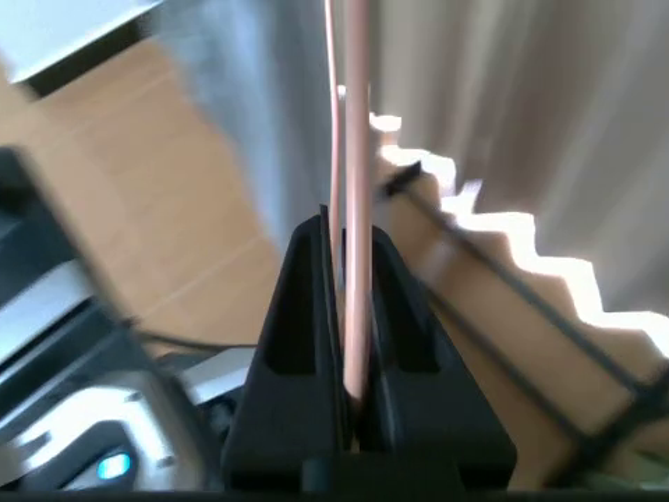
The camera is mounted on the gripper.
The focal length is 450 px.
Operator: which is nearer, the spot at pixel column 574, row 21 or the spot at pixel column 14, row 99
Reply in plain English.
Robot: From the camera's viewpoint, the closer of the spot at pixel column 574, row 21 and the spot at pixel column 14, row 99 is the spot at pixel column 574, row 21.
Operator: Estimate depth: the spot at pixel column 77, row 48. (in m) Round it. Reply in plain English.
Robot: The range from the camera to the spot at pixel column 77, row 48 is 1.6 m.
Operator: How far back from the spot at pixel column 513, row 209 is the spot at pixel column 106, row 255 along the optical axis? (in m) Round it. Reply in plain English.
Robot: The spot at pixel column 106, row 255 is farther from the camera than the spot at pixel column 513, row 209 by 0.2 m.
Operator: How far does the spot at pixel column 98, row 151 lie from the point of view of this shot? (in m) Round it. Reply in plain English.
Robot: The spot at pixel column 98, row 151 sits 1.5 m from the camera.
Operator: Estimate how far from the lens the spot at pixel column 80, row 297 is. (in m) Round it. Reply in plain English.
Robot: The camera sees the spot at pixel column 80, row 297 at a depth of 0.4 m.
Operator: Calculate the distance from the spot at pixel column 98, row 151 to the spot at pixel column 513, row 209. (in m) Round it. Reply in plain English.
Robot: The spot at pixel column 98, row 151 and the spot at pixel column 513, row 209 are 1.3 m apart.
